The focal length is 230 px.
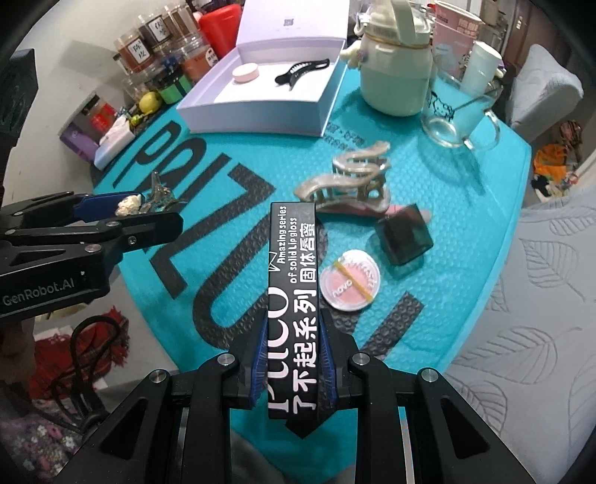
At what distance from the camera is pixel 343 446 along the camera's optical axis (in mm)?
156

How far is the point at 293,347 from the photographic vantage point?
0.104 meters

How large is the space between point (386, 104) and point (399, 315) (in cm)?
26.1

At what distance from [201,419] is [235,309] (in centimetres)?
17.6

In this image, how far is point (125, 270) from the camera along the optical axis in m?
0.260

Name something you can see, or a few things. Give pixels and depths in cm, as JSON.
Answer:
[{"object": "pink round compact", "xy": [350, 285], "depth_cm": 19.9}, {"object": "teal mat", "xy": [447, 298], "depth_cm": 18.6}, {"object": "long black lip-gloss box", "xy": [293, 276], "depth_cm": 11.5}]

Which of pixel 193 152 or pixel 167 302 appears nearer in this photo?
pixel 167 302

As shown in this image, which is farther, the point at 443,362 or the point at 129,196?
the point at 443,362

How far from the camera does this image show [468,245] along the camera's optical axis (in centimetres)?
19.6

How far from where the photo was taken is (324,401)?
0.573ft

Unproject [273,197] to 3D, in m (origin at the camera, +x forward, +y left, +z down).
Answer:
(0.252, 0.022, -0.064)

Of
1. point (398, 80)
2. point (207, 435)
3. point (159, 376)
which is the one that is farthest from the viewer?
point (398, 80)

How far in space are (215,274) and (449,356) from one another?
0.837 ft

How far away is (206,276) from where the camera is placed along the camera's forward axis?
0.238m

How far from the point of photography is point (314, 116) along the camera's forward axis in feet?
0.778

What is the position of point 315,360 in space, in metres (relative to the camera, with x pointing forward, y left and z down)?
(0.101, -0.011, 0.051)

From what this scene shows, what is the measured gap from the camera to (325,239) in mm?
228

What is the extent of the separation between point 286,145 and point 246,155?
5.4 cm
